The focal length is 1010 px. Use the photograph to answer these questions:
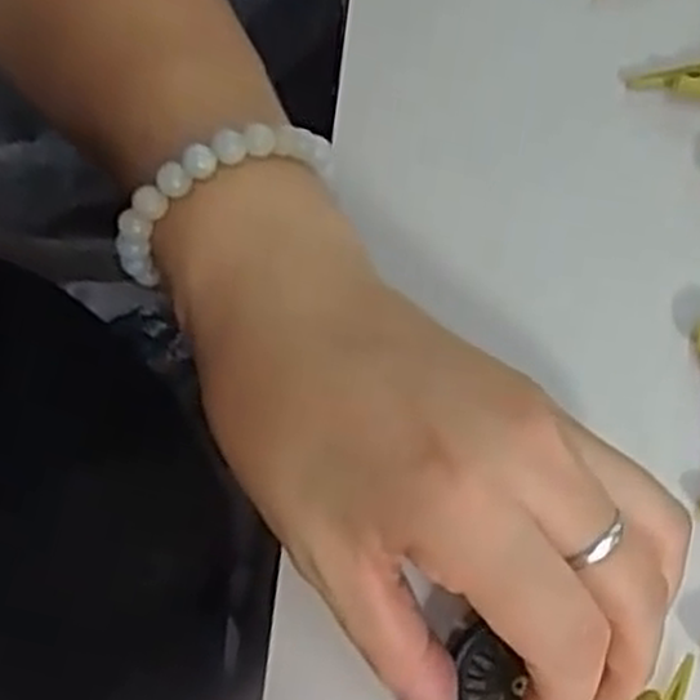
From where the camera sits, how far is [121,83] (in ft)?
0.858

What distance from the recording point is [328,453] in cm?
20.4

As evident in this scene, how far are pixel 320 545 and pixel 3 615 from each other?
0.265 metres

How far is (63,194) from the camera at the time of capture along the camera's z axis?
55.6 centimetres

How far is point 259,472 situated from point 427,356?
44 millimetres

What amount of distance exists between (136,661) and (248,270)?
0.875 ft

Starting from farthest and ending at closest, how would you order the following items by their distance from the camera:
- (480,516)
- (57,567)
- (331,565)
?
1. (57,567)
2. (331,565)
3. (480,516)

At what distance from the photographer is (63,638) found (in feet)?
1.426

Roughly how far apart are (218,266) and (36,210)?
357 mm

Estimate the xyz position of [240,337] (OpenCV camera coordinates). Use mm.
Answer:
(-22, -2, 223)

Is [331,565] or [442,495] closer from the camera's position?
[442,495]

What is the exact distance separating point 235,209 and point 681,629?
0.149m

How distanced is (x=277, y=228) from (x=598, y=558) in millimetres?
102

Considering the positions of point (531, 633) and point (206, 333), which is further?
point (206, 333)

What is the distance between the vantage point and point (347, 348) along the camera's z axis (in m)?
0.211

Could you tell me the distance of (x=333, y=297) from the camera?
223 mm

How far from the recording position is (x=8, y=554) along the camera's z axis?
434 millimetres

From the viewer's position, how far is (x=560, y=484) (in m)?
0.197

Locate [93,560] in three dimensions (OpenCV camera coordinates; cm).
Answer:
(-10.5, 9.0, 43.8)

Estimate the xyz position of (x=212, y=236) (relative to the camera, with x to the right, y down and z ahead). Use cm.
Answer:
(-2.9, -2.4, 23.6)

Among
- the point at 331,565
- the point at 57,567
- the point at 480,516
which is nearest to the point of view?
the point at 480,516

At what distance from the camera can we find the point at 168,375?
0.465m
